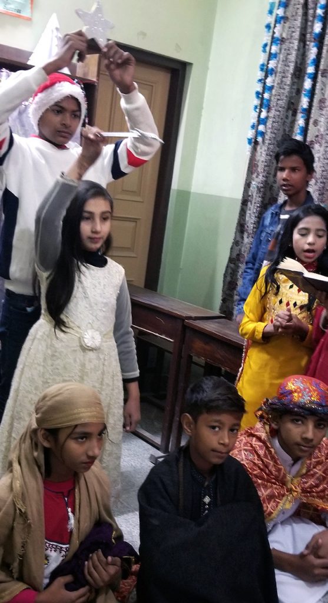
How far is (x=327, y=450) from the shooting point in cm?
179

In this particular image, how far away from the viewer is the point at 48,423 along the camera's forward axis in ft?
4.52

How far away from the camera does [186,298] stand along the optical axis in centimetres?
465

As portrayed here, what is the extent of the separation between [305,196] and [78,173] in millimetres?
1393

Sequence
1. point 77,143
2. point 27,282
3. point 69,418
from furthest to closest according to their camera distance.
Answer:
1. point 77,143
2. point 27,282
3. point 69,418

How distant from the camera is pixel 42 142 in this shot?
2.21 meters

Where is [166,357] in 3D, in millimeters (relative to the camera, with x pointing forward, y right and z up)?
(4707, 18, -432)

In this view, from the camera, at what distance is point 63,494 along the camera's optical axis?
1444mm

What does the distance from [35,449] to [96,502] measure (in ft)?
0.74

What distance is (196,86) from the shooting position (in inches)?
176

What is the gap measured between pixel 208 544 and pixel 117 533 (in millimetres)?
246

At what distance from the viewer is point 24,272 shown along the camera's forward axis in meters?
2.09

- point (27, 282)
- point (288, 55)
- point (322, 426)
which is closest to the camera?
point (322, 426)

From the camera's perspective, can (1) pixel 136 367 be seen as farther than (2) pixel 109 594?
Yes

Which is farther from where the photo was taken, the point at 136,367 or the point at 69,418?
the point at 136,367

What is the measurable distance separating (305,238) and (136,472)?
57.4 inches

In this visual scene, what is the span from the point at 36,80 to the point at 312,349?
4.36 ft

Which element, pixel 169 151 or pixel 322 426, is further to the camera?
pixel 169 151

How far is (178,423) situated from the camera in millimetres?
3109

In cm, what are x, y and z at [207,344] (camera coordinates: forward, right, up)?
(294, 21, -21)

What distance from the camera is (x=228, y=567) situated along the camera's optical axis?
1.40 m

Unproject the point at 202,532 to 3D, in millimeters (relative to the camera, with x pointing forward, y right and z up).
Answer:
(1386, 89, -528)

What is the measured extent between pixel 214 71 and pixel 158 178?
87 centimetres
